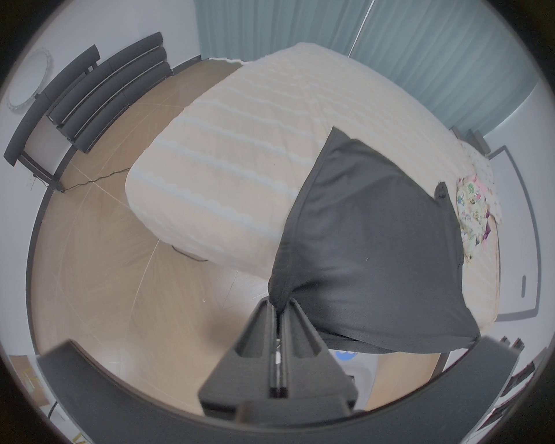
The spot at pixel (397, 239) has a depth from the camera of 9.5 in.
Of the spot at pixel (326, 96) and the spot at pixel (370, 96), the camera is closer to the spot at pixel (326, 96).
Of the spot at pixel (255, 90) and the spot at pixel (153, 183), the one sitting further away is the spot at pixel (255, 90).
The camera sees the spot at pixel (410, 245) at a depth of 9.5 in.
